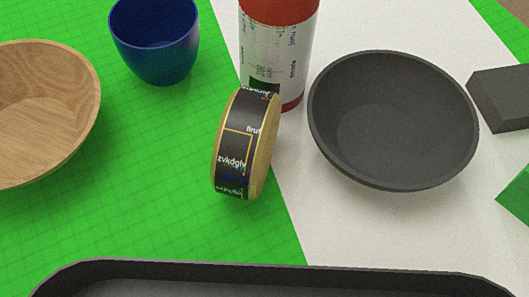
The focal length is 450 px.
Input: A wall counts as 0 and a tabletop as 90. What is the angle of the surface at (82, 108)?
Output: 36 degrees
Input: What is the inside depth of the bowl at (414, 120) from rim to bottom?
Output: 4.1 cm
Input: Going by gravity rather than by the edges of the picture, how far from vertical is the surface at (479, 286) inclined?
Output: 0 degrees
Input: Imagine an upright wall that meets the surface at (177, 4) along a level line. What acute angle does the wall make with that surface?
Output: 3 degrees
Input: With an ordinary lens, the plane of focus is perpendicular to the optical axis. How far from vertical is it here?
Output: 60 degrees
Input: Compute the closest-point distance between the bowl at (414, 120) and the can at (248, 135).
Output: 2.0 cm
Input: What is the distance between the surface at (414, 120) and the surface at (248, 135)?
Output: 17.9 cm
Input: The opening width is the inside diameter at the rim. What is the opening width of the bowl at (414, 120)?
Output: 12.8 cm
